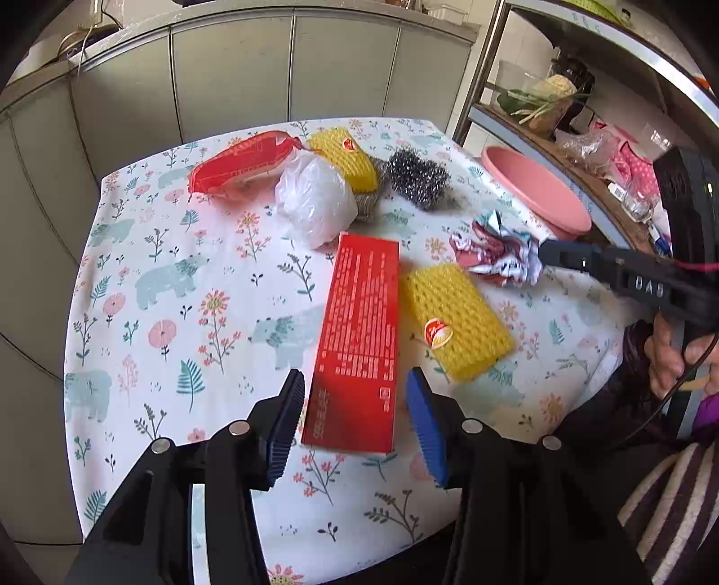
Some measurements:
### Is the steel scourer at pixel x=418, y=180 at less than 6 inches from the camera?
no

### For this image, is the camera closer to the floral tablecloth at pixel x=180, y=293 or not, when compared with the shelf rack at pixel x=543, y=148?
yes

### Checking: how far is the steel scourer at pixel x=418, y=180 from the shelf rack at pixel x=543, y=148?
about 18.1 inches

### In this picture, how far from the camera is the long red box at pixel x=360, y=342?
about 5.5 inches

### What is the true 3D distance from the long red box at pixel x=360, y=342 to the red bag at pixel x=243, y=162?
about 6.7 inches

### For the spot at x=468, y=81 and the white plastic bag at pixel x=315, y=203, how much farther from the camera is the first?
about 26.3 inches

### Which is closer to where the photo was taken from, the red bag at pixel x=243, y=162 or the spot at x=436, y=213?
the red bag at pixel x=243, y=162

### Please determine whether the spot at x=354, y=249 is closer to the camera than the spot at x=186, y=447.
no

